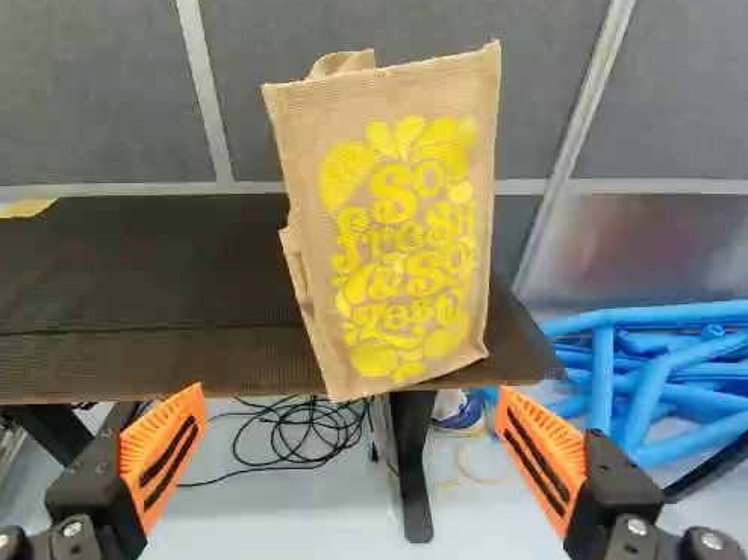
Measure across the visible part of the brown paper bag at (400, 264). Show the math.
Real span ≈ 32.2 cm
Edges: (381, 67), (412, 383)
Apparent span = √((412 - 381)² + (383 - 67)²) = 318 px
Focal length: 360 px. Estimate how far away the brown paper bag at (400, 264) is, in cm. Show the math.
Distance = focal length · real span / apparent span = 360 · 32.2 / 318 = 36.5 cm
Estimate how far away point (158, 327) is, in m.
0.53
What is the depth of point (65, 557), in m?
0.10
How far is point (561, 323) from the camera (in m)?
1.21
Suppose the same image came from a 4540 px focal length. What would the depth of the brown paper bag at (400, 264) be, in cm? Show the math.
Distance = focal length · real span / apparent span = 4540 · 32.2 / 318 = 459.7 cm
